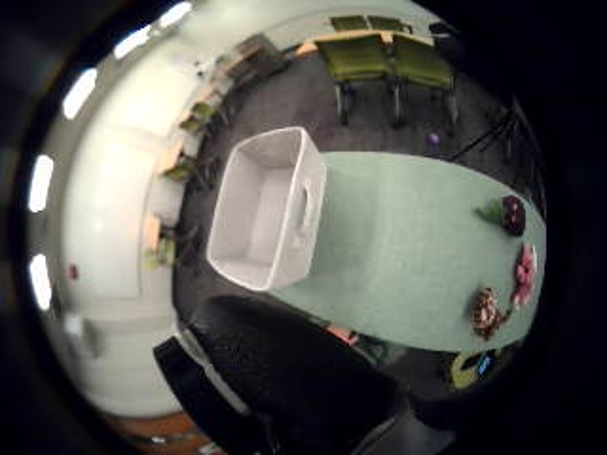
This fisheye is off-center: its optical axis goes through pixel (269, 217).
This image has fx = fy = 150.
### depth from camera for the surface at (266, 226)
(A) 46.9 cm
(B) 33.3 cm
A

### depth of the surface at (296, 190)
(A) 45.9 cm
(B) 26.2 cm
B

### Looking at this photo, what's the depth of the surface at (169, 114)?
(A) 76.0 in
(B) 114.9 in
A

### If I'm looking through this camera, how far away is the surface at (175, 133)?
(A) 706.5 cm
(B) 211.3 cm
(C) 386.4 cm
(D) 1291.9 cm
B

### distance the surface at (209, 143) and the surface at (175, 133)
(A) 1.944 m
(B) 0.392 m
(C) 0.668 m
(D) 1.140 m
C

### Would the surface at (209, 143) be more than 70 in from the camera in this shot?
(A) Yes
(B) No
A

